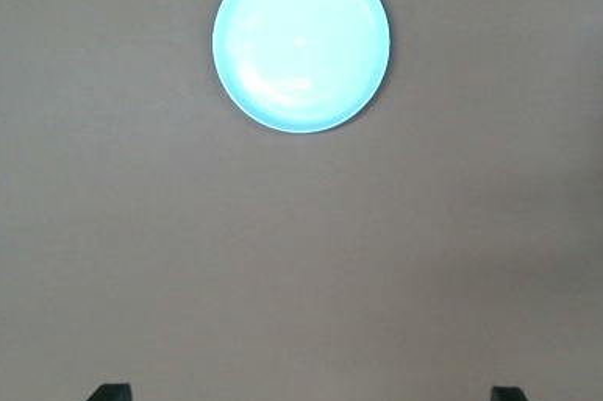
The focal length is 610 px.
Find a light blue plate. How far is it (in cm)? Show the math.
Pixel: (300, 38)
Endpoints: (213, 42), (389, 42)
Apparent size = 389 − 213 = 176 px
Real size ≈ 18.5 cm
Distance = focal length × real size / apparent size = 610 × 18.5 / 176 = 64.1 cm
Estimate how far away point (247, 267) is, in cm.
67.6
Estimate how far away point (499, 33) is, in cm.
63.6
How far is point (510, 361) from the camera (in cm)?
67.4
